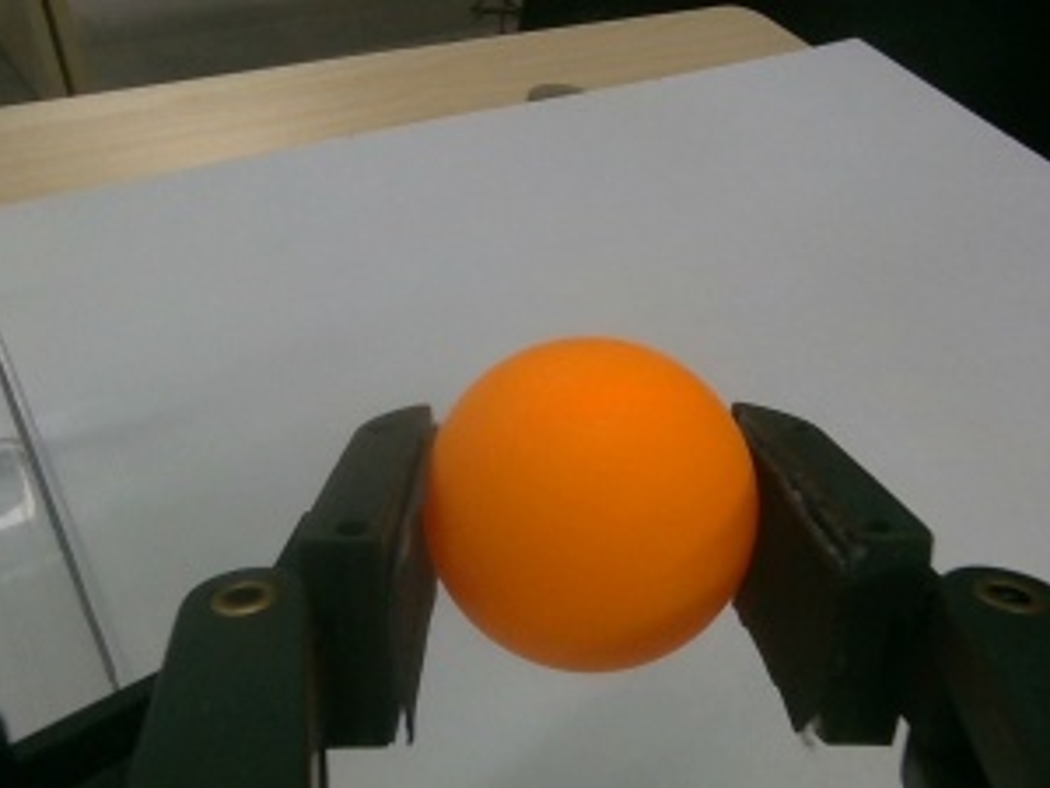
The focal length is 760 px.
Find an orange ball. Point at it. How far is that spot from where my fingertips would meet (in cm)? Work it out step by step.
Where the fingertips would meet: pixel (572, 471), depth ≈ 11.4 cm
Orange ball: pixel (593, 502), depth ≈ 6.8 cm
Ahead = object depth - fingertip depth = 6.8 - 11.4 = -4.6 cm
Right of the fingertips ≈ -0.2 cm
Down from the fingertips ≈ 0.0 cm
Distance = √(ahead² + right² + down²) = √((-4.6)² + (-0.2)² + 0.0²) = 4.6 cm
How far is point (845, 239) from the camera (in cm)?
37.3
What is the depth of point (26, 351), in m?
0.242
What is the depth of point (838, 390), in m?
0.305
